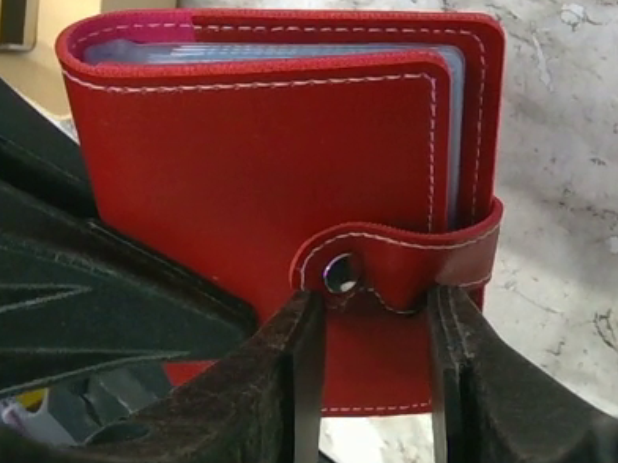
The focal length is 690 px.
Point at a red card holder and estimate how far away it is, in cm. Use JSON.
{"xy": [270, 162], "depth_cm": 12.6}
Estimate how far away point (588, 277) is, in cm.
22.5
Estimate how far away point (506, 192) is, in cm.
23.8
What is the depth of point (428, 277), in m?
0.14
